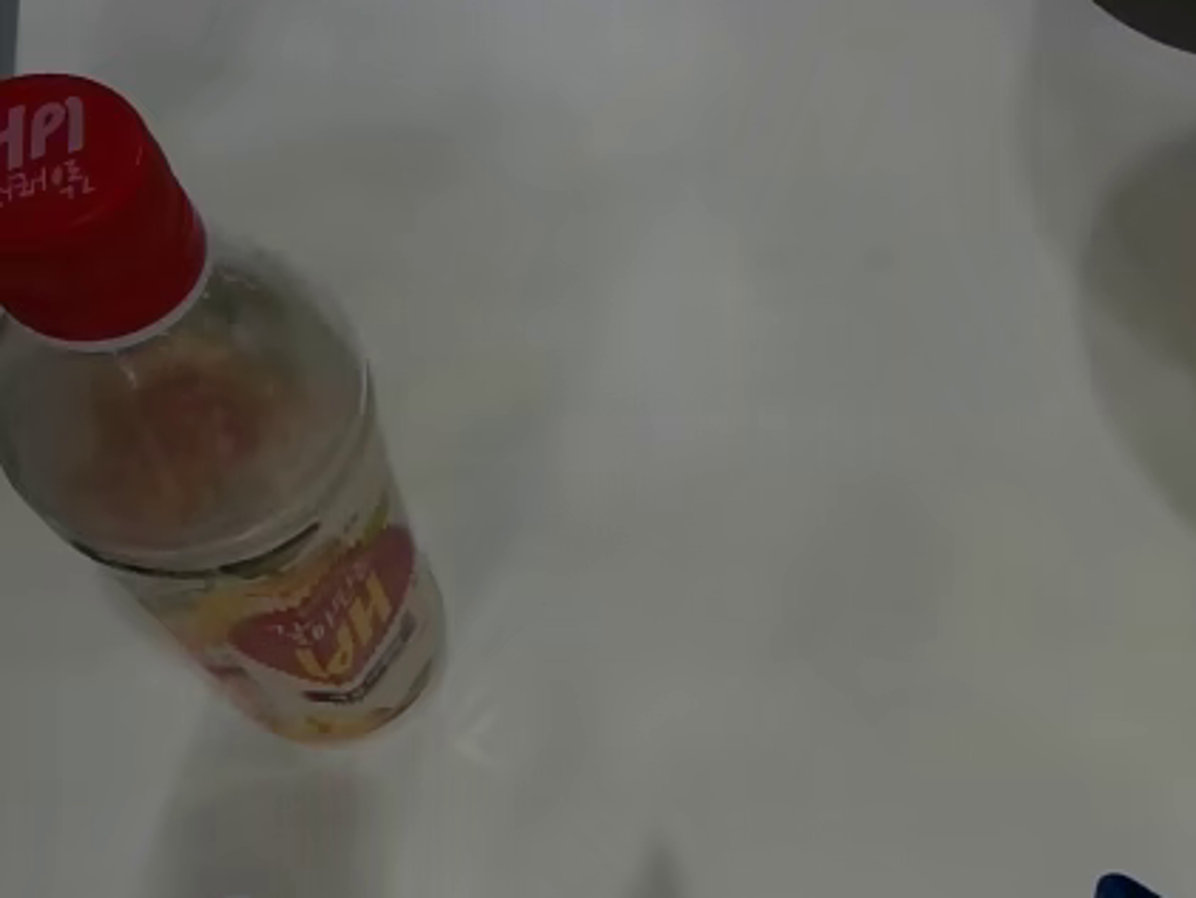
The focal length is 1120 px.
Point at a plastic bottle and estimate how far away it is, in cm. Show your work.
Position in the image: (211, 436)
Opposite edges: (65, 535), (310, 290)
Apparent size = sqrt((310 - 65)**2 + (535 - 290)**2) = 346 px
Physical size ~ 6.1 cm
Depth = focal length * physical size / apparent size = 1120 * 6.1 / 346 = 19.7 cm
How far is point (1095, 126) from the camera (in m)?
0.447
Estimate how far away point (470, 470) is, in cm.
36.3
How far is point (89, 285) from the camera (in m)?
0.155
